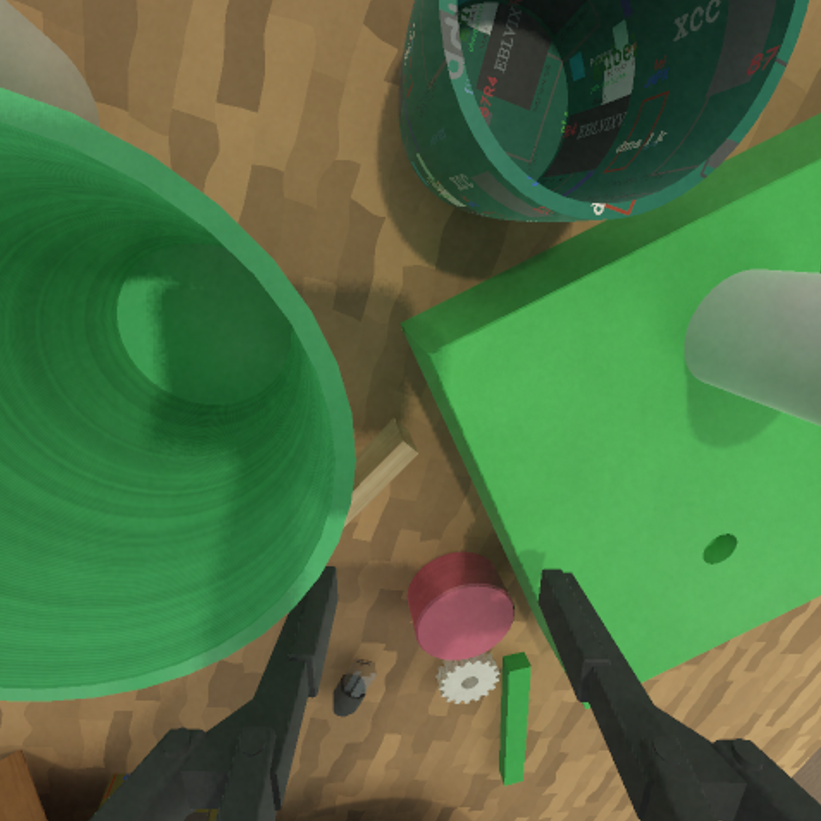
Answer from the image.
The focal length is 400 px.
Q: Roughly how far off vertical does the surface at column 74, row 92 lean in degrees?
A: 4
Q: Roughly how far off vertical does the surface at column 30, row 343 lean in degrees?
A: 8
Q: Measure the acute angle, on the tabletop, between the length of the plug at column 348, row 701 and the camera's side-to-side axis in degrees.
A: 63
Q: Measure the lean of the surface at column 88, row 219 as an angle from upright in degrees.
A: 8
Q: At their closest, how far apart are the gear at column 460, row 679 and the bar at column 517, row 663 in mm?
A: 5
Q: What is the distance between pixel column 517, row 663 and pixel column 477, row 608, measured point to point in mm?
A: 76
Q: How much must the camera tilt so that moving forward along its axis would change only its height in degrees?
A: 26
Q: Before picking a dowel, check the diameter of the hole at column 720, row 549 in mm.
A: 15
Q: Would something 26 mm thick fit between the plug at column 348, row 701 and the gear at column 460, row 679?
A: yes
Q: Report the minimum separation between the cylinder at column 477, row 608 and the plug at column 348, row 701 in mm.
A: 33
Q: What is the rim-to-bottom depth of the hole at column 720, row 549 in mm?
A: 8
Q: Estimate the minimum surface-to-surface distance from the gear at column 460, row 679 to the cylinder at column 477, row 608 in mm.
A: 23
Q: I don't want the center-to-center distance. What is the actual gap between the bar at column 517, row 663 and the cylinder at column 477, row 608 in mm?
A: 42
